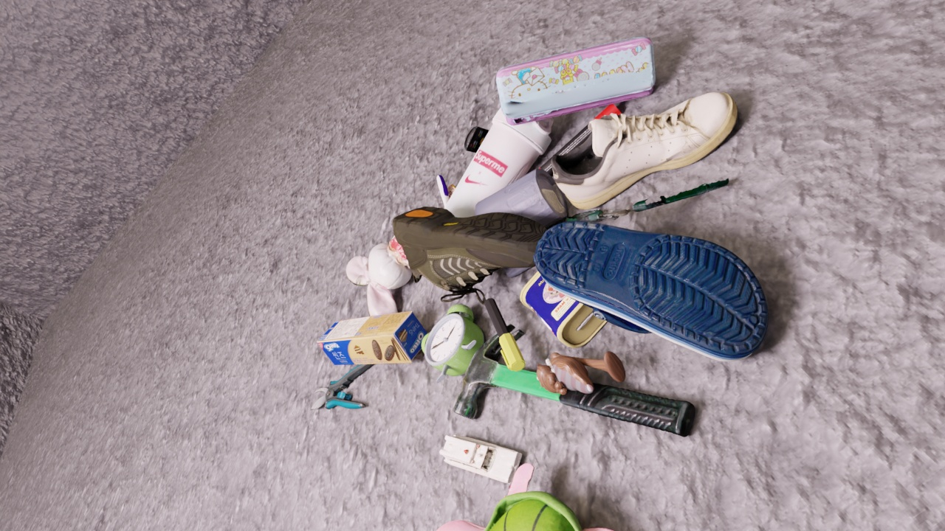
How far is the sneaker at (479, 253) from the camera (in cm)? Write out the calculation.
Edges: (392, 222), (543, 234)
True span across the view: about 20.4 cm
Apparent span = sqrt((543 - 392)^2 + (234 - 222)^2) = 151 px
Focal length: about 680 px
Depth = focal length * true span / apparent span = 680 * 20.4 / 151 = 91.9 cm
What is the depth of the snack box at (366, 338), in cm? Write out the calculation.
Edges: (321, 347), (427, 332)
True span across the view: about 16.9 cm
Apparent span = sqrt((427 - 321)^2 + (347 - 332)^2) = 107 px
Depth = focal length * true span / apparent span = 680 * 16.9 / 107 = 107.4 cm
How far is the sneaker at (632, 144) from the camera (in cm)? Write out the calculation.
Edges: (555, 181), (733, 99)
True span across the view: about 24.7 cm
Apparent span = sqrt((733 - 555)^2 + (181 - 99)^2) = 196 px
Depth = focal length * true span / apparent span = 680 * 24.7 / 196 = 85.7 cm
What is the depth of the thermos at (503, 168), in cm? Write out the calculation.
Edges: (444, 208), (551, 121)
True span across the view: about 21.2 cm
Apparent span = sqrt((551 - 444)^2 + (208 - 121)^2) = 138 px
Depth = focal length * true span / apparent span = 680 * 21.2 / 138 = 104.5 cm
